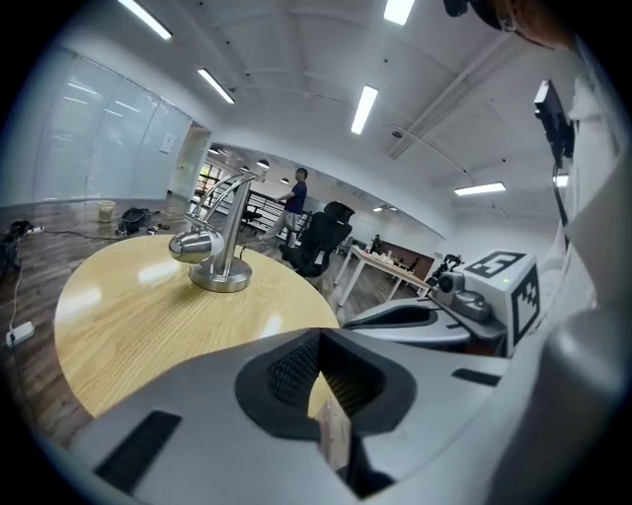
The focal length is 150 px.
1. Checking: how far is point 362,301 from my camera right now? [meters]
2.408 m, roughly.
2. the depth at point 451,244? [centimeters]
381.1 cm, roughly.
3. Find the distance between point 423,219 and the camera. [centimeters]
Somewhere near 380.8 cm.
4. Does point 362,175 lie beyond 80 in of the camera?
yes
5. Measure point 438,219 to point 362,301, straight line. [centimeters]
Somewhere around 372.1 cm.
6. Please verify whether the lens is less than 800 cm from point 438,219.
yes
